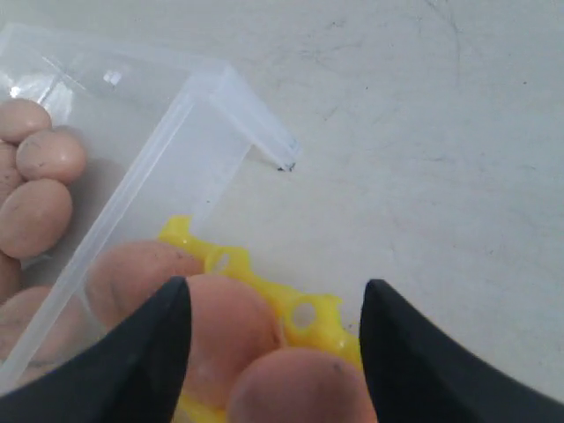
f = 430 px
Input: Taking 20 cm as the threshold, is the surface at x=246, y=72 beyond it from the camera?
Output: yes
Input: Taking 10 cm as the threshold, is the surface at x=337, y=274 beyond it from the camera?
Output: yes
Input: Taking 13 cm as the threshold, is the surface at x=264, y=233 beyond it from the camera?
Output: yes
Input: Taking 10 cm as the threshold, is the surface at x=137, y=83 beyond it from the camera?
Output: yes
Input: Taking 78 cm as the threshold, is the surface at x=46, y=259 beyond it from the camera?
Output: no
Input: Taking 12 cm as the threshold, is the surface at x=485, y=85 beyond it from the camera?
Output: yes
